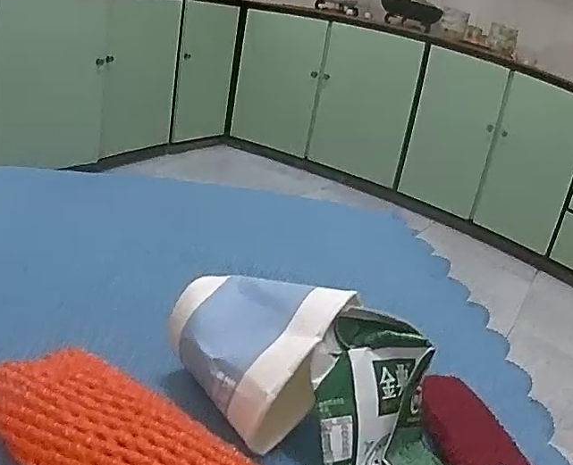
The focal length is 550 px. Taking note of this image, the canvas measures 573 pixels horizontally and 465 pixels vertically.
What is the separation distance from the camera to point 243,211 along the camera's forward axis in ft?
1.614

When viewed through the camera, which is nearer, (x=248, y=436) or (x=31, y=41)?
(x=248, y=436)

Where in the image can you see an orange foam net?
(91,429)

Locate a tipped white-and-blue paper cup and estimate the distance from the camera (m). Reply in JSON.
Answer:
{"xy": [252, 349], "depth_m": 0.234}

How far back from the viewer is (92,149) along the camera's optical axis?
2.075 m

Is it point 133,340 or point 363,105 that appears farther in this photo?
point 363,105

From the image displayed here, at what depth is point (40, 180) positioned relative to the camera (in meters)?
0.496

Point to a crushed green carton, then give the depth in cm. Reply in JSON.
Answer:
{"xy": [377, 402], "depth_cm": 23.2}

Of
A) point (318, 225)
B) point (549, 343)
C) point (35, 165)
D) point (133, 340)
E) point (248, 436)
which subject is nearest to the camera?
point (248, 436)

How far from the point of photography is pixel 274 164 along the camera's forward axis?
8.714 feet

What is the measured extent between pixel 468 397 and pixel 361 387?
0.087m

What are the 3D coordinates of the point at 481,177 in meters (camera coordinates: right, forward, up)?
(0.818, 2.219, 0.264)

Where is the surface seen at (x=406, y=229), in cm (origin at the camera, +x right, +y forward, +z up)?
(11.5, 52.1, 0.6)

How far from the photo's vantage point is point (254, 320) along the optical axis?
0.247 metres

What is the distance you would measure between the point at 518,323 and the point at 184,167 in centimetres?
149.9

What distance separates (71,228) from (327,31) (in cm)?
225.3

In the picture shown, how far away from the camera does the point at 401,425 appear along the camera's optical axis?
0.235m

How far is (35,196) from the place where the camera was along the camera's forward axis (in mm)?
458

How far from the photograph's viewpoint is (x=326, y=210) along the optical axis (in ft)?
1.743

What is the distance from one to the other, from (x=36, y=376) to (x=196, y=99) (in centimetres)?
246.1
